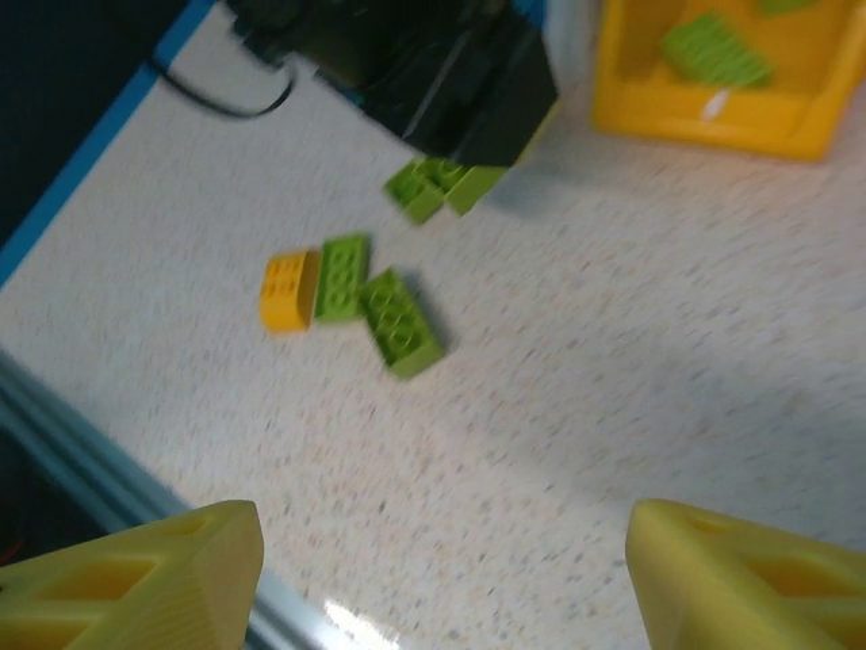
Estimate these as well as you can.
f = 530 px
**Question:** Need to know how long the studded yellow block @ 287,297 is before moving on. No need to be exact.
**Answer:** About 6 centimeters

**Question:** In terms of depth, which comes first from the camera: the studded yellow block @ 287,297 or the long green brick @ 407,344?
**Answer:** The long green brick

**Question:** Grasp planning: width of the long green brick @ 407,344? No need to be exact.
**Answer:** About 3 centimeters

**Question:** the studded yellow block @ 287,297 broader than 7 centimeters
(yes/no)
**Answer:** No

